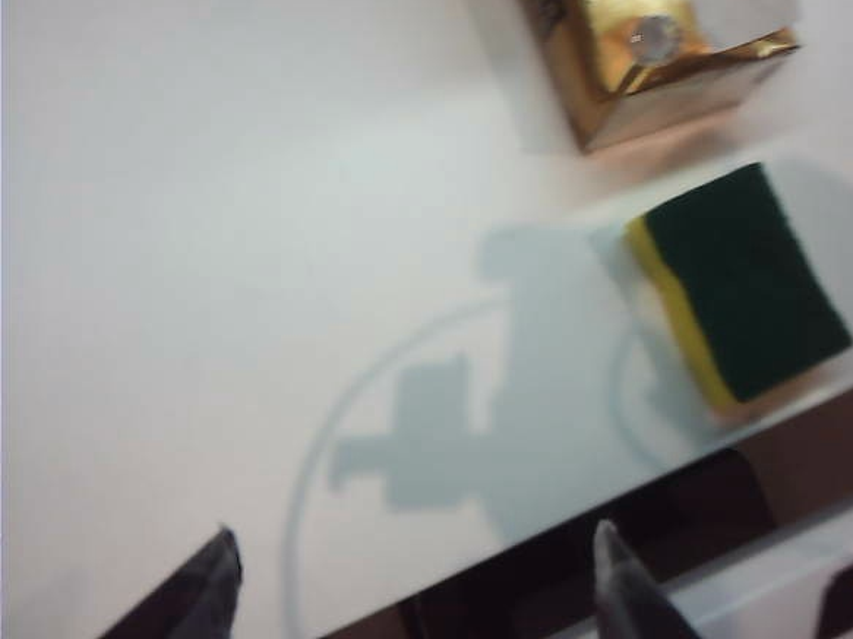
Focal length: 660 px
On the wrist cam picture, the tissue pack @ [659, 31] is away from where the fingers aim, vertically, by 4 centimeters up.
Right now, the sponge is 26 centimeters from the gripper tips.
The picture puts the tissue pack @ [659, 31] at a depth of 30 centimeters.
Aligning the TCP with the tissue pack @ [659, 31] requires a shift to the right.
